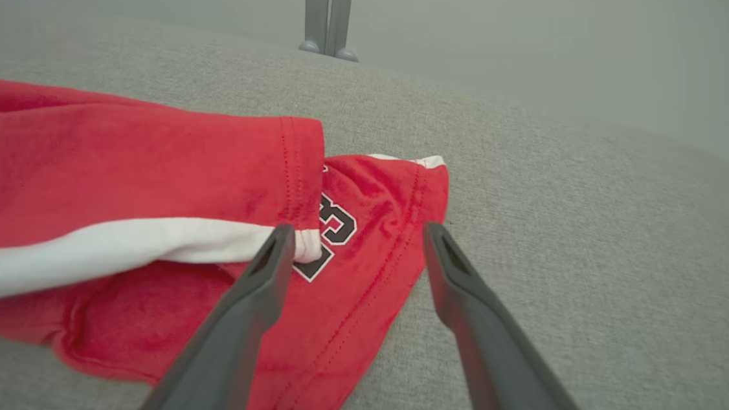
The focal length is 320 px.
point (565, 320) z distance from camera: 15.7 cm
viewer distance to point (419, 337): 13.6 cm
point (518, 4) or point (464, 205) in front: point (464, 205)
